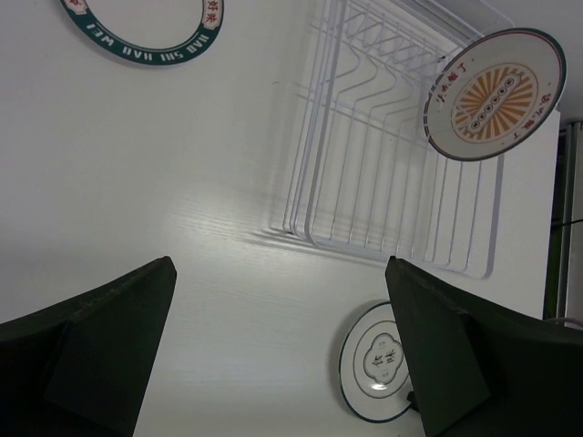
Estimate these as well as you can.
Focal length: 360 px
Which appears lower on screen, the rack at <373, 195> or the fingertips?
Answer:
the fingertips
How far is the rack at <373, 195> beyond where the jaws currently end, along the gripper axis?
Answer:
approximately 306 millimetres
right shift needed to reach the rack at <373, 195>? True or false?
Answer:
true
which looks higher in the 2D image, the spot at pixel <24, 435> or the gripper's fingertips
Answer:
the gripper's fingertips
